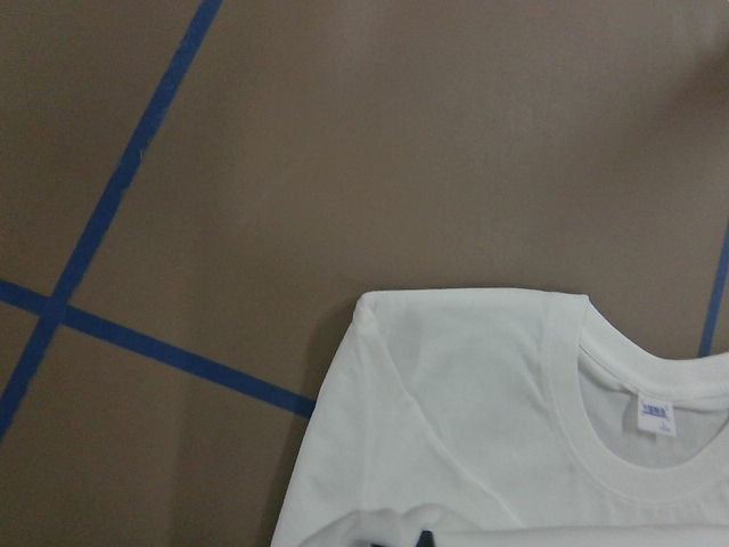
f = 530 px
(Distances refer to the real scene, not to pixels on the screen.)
Distance between the spot at (472, 270) and the spot at (617, 527) please
About 19.2 cm
Estimate the camera's range to the spot at (179, 437).
About 27.6 cm
Please determine whether the spot at (679, 83) is closer to the camera than the spot at (79, 471).
No
Please determine how far apart the spot at (179, 437) and the spot at (679, 83) are.
About 42.3 cm
